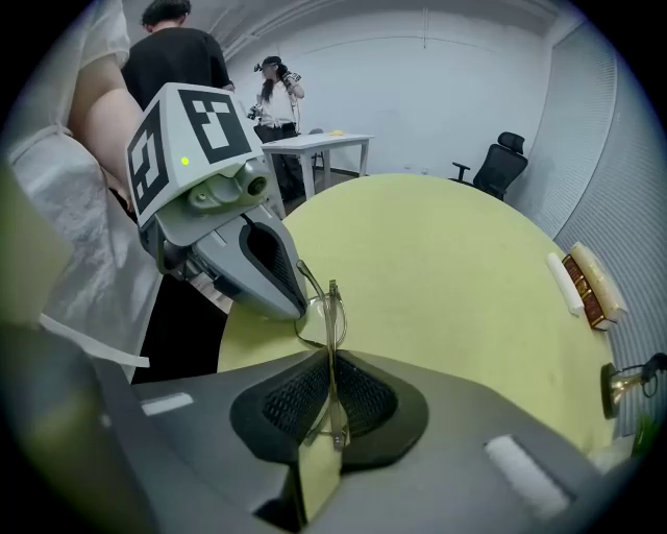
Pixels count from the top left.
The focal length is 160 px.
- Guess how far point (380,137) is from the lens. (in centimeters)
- 184.2 cm
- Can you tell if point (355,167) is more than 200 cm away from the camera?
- yes
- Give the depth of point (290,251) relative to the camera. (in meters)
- 0.155 m
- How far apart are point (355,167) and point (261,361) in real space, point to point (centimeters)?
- 299.5 cm
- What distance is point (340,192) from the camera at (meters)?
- 0.372 m
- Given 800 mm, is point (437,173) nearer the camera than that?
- no
